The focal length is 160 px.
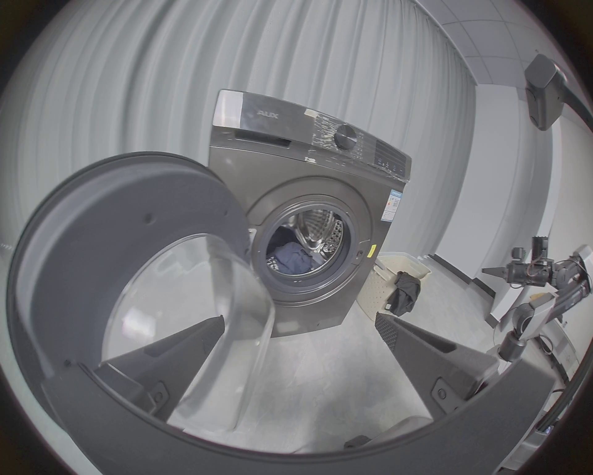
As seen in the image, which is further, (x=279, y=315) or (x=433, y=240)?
(x=433, y=240)

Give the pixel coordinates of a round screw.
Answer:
(442, 394)

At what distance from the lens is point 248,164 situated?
31.6 centimetres

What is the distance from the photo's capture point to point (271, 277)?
0.486 meters

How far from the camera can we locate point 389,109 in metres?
0.838

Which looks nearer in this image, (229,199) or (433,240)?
(229,199)

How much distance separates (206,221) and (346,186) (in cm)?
36.0

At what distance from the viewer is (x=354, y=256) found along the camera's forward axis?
55.2cm

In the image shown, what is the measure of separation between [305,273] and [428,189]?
5.315 feet

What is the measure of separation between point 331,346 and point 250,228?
668 mm

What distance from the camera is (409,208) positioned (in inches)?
52.45

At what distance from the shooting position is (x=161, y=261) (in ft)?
0.395

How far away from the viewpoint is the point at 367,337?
724 mm

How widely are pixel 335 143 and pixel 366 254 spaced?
399 mm

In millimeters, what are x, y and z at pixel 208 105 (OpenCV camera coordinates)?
(-439, -655, 591)

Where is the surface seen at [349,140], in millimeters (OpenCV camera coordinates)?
(128, -231, 335)

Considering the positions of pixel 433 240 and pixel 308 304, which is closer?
pixel 308 304

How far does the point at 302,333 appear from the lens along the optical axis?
693 millimetres
